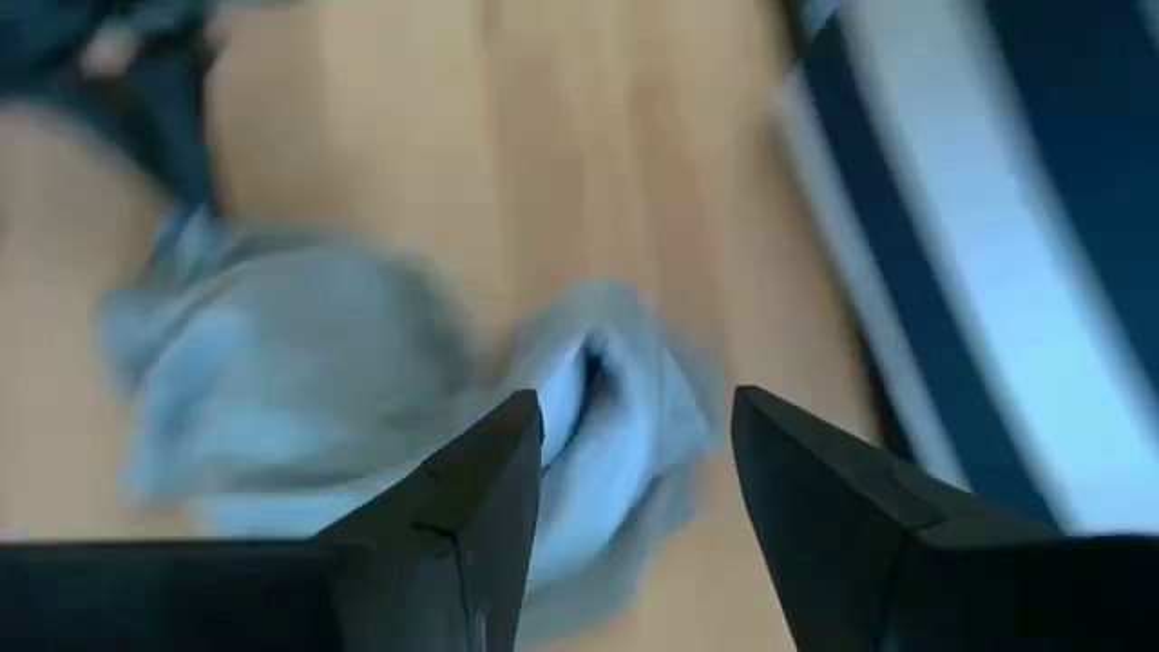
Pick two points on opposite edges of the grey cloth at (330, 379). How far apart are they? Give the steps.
Actual size ≈ 32.3 cm
Endpoints: (108, 301), (691, 506)
Size in the image = √((691 − 108)² + (506 − 301)²) = 618 px
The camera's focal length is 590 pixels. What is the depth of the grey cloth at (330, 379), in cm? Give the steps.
Distance = focal length × actual size ÷ size in the image = 590 × 32.3 ÷ 618 = 30.8 cm
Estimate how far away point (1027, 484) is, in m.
0.312
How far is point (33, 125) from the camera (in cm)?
28.2
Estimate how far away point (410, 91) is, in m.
0.349
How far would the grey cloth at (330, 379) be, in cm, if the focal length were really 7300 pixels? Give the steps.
Distance = focal length × actual size ÷ size in the image = 7300 × 32.3 ÷ 618 = 381.5 cm
